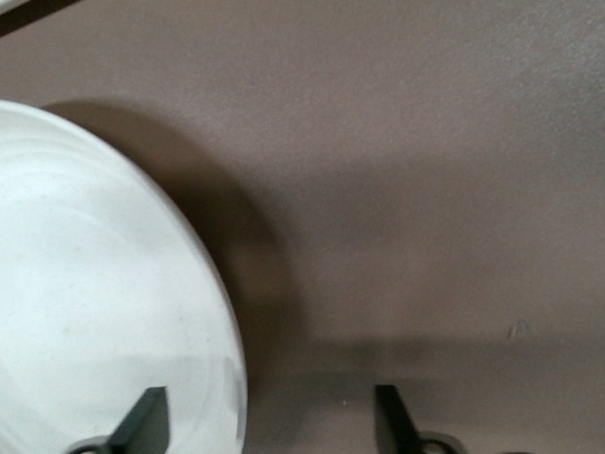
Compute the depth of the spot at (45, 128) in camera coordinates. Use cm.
~15.3 cm
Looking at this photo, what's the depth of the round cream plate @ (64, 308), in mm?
~180 mm
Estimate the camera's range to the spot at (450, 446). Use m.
~0.108 m
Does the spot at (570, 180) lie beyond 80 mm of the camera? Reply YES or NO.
YES
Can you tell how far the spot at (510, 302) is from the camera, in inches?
~5.4 in
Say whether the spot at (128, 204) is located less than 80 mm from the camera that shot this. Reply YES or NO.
NO
